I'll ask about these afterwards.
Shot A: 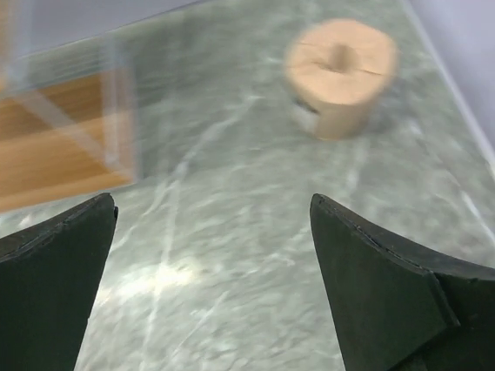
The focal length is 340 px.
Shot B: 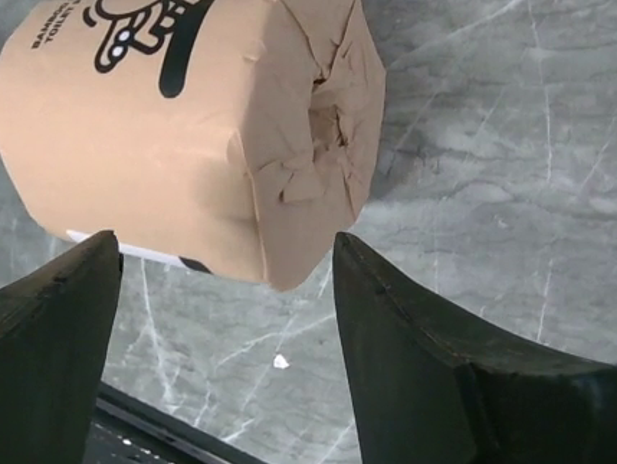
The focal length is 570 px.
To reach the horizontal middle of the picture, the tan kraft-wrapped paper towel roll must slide right.
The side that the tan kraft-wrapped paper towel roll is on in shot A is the right.
